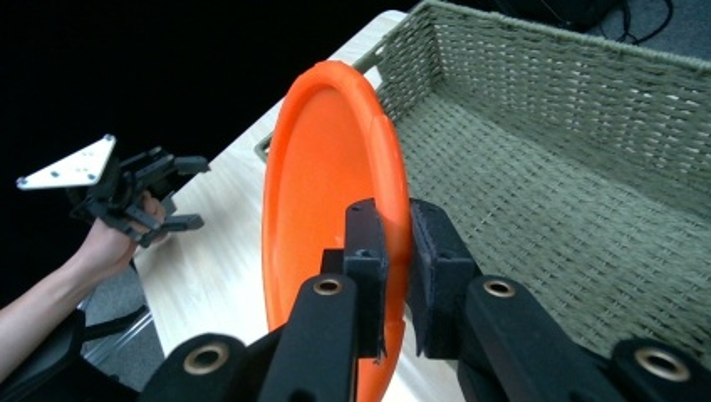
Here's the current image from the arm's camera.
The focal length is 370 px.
What's the range from the camera to the woven basket at (569, 168) (centimetres)? -> The woven basket at (569, 168) lies at roughly 36.2 centimetres from the camera.
How far back from the lens is the spot at (91, 210) (centimetres)? -> The photo places the spot at (91, 210) at a depth of 41.7 centimetres.
How far is the spot at (701, 175) away from the spot at (91, 349) (centimetres)? -> A string stretched from the spot at (701, 175) to the spot at (91, 349) would measure 193.3 centimetres.
How do the spot at (297, 342) and the spot at (659, 201) compare, which is closer to the camera? -> Depth-wise, of the spot at (297, 342) and the spot at (659, 201), the nearer is the spot at (297, 342).
Camera-to-spot at (148, 322) range (centimetres)? -> In this image, the depth of the spot at (148, 322) is roughly 149.6 centimetres.
Quick one: depth of the spot at (91, 349) (centimetres)? -> The scene depth at the spot at (91, 349) is 149.6 centimetres.
